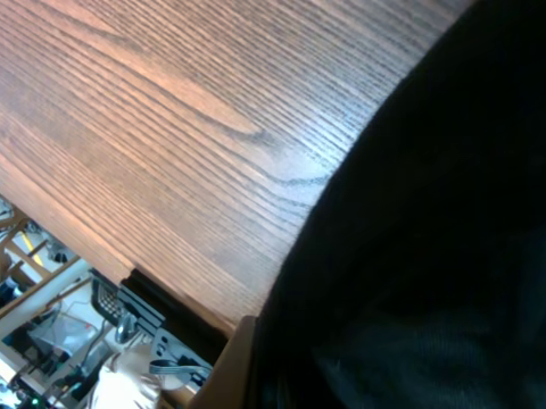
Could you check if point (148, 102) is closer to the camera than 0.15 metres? No
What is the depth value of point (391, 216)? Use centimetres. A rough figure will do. 16 centimetres
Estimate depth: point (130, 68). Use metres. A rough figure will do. 0.20 metres
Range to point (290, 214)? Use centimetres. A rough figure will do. 20 centimetres
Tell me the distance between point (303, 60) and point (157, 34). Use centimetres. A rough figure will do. 8 centimetres
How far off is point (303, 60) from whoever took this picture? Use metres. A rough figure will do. 0.15 metres
